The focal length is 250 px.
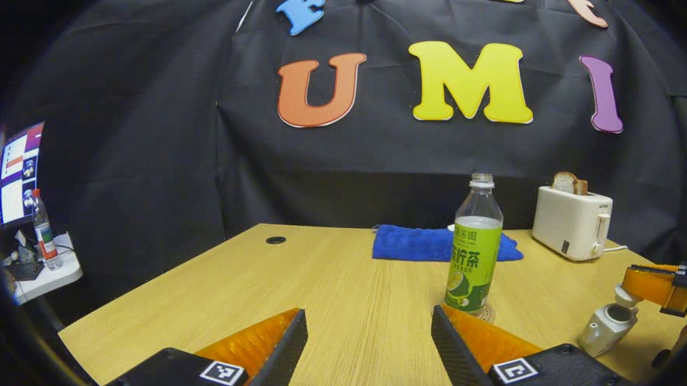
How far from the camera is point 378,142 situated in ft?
2.072

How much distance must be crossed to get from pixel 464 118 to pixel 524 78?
0.258 meters

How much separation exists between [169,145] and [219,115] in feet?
0.703

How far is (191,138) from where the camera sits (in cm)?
65.5

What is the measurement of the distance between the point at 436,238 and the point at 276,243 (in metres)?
0.370

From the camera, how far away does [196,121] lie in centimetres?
66.2

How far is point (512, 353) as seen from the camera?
0.067 meters

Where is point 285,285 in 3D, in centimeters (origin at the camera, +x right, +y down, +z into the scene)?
(-9.6, 16.6, 35.9)

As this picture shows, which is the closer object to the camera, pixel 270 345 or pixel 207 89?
pixel 270 345

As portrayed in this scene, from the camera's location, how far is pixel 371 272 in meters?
0.403

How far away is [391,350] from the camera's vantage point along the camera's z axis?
20.7 centimetres

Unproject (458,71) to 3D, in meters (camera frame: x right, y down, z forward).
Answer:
(0.307, -0.393, 0.551)

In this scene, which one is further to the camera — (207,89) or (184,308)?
(207,89)

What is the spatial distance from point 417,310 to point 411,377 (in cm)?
12.5

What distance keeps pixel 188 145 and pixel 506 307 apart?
2.914 ft

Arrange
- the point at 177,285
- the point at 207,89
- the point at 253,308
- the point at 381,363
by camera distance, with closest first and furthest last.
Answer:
the point at 381,363 < the point at 253,308 < the point at 177,285 < the point at 207,89

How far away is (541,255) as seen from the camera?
384mm

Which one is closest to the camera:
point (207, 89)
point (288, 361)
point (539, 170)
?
point (288, 361)

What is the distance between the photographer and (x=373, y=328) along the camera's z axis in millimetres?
252

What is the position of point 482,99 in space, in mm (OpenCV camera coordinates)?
(364, -296, 540)

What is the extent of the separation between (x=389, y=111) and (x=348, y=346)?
60.8 centimetres

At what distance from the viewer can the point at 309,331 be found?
0.818ft

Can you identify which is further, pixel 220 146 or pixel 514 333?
pixel 220 146
